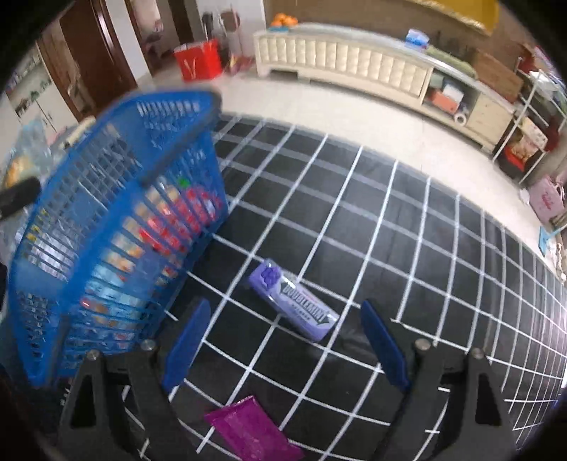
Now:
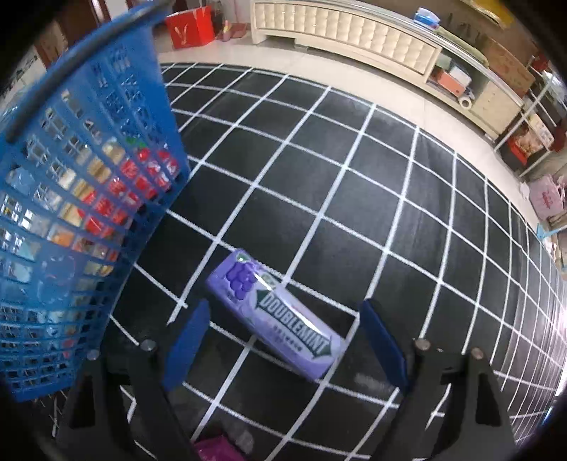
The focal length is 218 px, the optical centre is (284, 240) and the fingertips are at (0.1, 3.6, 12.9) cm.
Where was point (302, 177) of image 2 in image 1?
[307, 210]
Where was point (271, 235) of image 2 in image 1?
[287, 251]
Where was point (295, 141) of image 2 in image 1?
[302, 183]
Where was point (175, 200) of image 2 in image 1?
[219, 227]
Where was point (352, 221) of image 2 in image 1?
[344, 238]
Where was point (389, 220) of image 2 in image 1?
[370, 236]
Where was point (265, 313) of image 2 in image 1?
[286, 296]
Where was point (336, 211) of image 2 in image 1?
[332, 232]
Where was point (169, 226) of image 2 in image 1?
[216, 246]
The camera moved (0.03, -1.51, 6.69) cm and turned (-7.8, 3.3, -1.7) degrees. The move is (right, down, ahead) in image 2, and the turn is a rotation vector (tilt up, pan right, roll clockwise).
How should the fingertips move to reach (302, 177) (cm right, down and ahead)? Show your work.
In image 1: (307, 210)
Lens distortion: small
With the camera's turn undone = (307, 210) rotated by (7.8, -3.3, 1.7) degrees = (296, 180)
Shift in x = 296 − 302 = -6 px, too small to triangulate
Estimated depth ≈ 14.8 cm
Right of the camera = (x − centre x) × depth ÷ focal length = (302 − 284) × 14.8 ÷ 218 = 1.2 cm
Down from the camera = (y − centre y) × depth ÷ focal length = (177 − 240) × 14.8 ÷ 218 = -4.3 cm
From the fingertips = (right, down, depth) − fingertips = (1.2, -4.3, 14.8) − (0.1, 3.6, 12.9) = (1.1, -7.9, 1.9) cm
Would the fingertips close on that exact spot? no
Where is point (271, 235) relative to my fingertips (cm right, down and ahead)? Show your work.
In image 1: (287, 251)
Lens distortion: small
With the camera's turn undone = (287, 251) rotated by (7.8, -3.3, 1.7) degrees = (275, 221)
Shift in y = 221 − 235 = -14 px
Pixels from centre = 221 − 240 = -19 px
Depth = (focal length × move down − pixels from centre × move ahead) ÷ shift = (218 × (-1.51) − (-19) × 6.69) ÷ (-14) = (-329.18 − (-127.11)) ÷ (-14) = -202.07 ÷ (-14) = 14.4 cm
Right of the camera = (x − centre x) × depth ÷ focal length = (271 − 284) × 14.4 ÷ 218 = -0.9 cm
Down from the camera = (y − centre y) × depth ÷ focal length = (235 − 240) × 14.4 ÷ 218 = -0.3 cm
From the fingertips = (right, down, depth) − fingertips = (-0.9, -0.3, 14.4) − (0.1, 3.6, 12.9) = (-1.0, -3.9, 1.5) cm
Would the fingertips close on that exact spot? no
